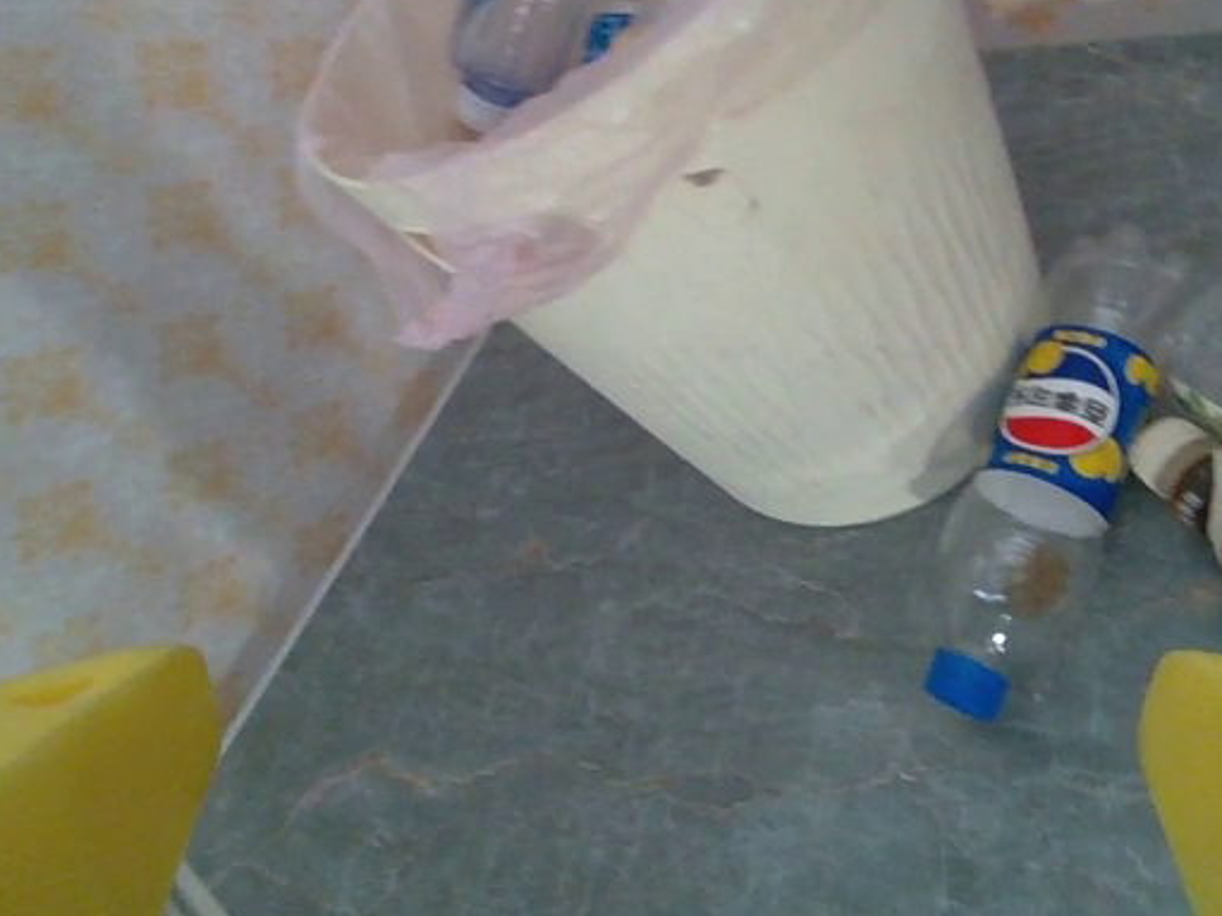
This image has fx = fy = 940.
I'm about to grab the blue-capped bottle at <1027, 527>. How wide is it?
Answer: Roughly 5 cm.
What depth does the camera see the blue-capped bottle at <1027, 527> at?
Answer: Roughly 39 cm.
